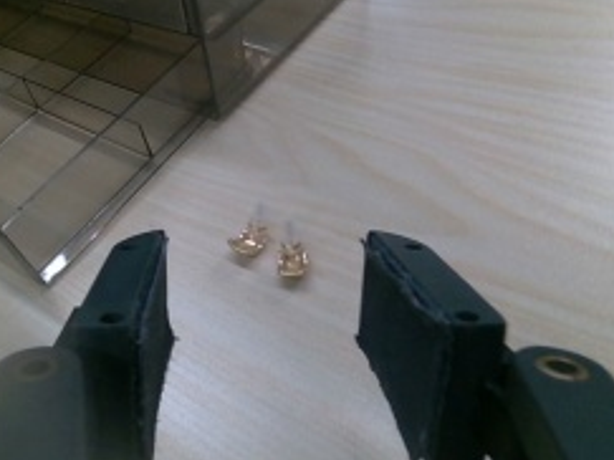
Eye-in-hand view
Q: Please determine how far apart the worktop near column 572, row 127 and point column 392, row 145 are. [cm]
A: 6.3 cm.
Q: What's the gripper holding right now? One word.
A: Nothing
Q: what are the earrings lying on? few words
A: a pale wood-grain tabletop
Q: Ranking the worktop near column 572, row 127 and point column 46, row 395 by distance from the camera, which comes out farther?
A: The worktop near column 572, row 127.
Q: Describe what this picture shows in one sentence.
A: Two dark gripper fingers are open over a pair of small gold stud earrings on a pale wood-grain surface, with a clear plastic container at the upper left.
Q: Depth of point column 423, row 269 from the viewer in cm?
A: 8.9 cm.
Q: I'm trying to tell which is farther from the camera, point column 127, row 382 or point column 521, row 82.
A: Point column 521, row 82.
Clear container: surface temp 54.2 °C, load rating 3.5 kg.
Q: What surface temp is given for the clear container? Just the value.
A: 54.2 °C
